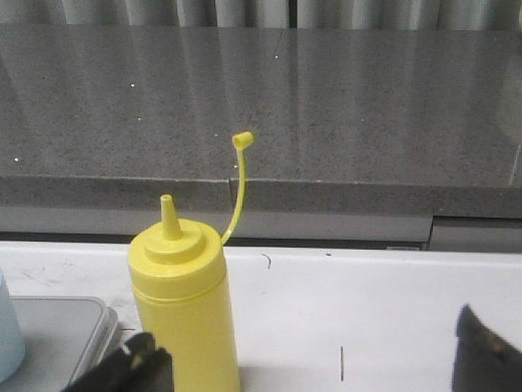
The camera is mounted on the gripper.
If the yellow bottle seen at column 176, row 260 is going to bump into the cup seen at column 3, row 341 by moving sideways, it has to move which way in the picture, right or left?
A: right
B: left

B

If the image's left-right axis were reversed, which side of the yellow bottle seen at column 176, row 260 would the cup seen at column 3, row 341 be on: left or right?
A: right
B: left

A

